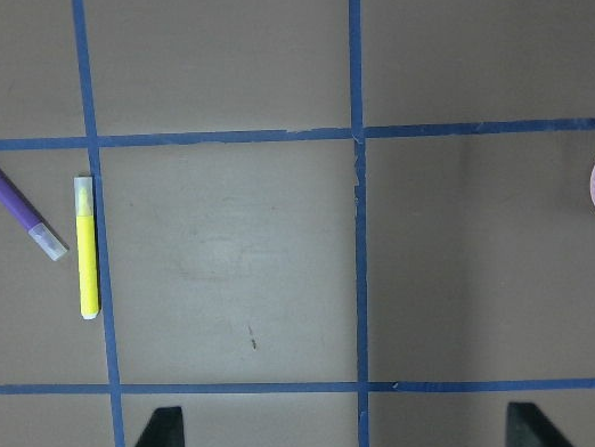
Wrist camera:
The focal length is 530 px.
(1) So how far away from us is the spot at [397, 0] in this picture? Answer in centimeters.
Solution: 44.8 cm
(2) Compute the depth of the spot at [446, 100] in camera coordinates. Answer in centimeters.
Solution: 45.8 cm
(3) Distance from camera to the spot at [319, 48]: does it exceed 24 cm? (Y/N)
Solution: Y
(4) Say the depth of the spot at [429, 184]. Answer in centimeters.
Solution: 47.0 cm
